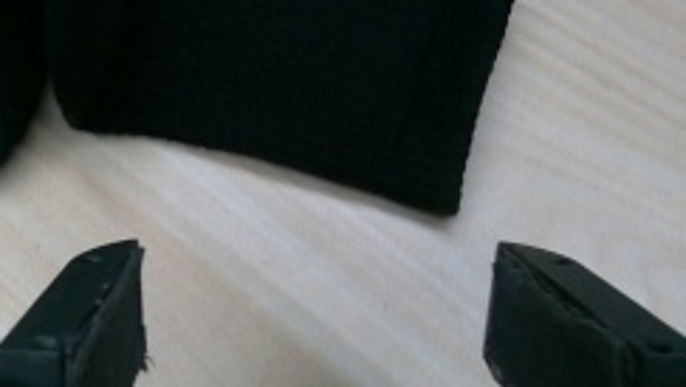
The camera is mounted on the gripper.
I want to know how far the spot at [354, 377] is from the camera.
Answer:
14.7 centimetres
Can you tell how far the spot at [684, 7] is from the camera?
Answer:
19.9 centimetres
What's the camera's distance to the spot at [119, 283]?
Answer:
8.2 centimetres
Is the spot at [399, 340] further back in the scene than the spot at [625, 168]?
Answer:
no
